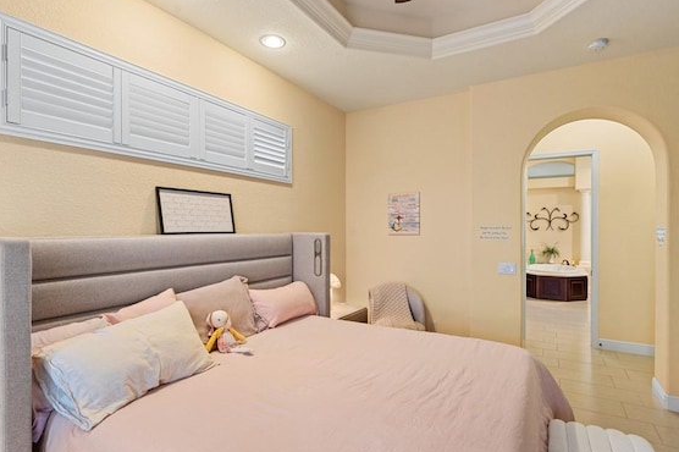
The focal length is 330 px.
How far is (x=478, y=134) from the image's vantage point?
3.25m

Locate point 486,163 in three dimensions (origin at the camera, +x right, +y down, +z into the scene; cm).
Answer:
(143, -61, 321)

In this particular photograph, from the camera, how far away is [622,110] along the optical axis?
2675 millimetres

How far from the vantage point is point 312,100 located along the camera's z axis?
3.57 metres

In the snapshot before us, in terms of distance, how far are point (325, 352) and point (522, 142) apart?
2.57 m

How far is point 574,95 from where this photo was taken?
2.84 meters

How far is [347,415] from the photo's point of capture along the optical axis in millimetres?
1269

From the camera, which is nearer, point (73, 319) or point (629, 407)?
point (73, 319)

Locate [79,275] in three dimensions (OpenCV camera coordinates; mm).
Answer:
(-1292, 247, 1692)

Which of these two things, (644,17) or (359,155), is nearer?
(644,17)

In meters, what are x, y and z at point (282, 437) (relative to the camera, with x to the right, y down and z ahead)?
(-0.19, 0.72, 1.14)

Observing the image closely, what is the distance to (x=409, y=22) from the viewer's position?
2.74 metres

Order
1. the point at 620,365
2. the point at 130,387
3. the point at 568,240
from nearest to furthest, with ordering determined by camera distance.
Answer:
the point at 130,387, the point at 620,365, the point at 568,240

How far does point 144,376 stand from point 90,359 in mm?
217

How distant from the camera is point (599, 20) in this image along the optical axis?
2203 mm

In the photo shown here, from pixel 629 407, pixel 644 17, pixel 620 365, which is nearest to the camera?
pixel 644 17

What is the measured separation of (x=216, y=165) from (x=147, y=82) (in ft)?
2.22

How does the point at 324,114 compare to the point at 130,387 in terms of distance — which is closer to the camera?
the point at 130,387

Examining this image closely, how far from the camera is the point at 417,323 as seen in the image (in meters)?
3.52

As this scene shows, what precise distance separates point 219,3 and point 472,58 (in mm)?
1981

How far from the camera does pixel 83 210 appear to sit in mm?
1836

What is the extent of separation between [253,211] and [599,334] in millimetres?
4186

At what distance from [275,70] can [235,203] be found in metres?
1.28
